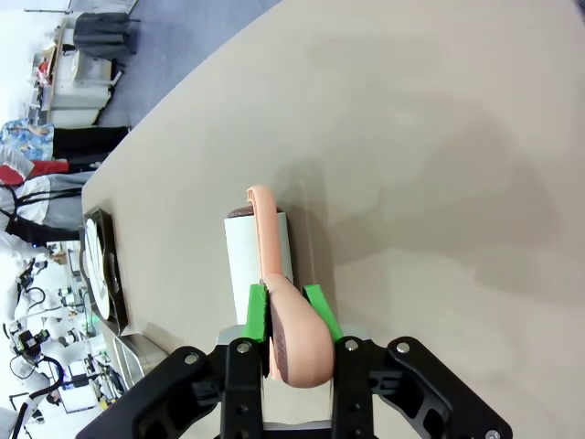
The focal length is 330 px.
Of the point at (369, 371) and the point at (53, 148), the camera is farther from the point at (53, 148).
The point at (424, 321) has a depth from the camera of 17.9 cm.
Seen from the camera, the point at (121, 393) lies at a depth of 167.4 cm.
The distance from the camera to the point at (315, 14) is 21.1 cm.
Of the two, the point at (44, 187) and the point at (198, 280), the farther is the point at (44, 187).
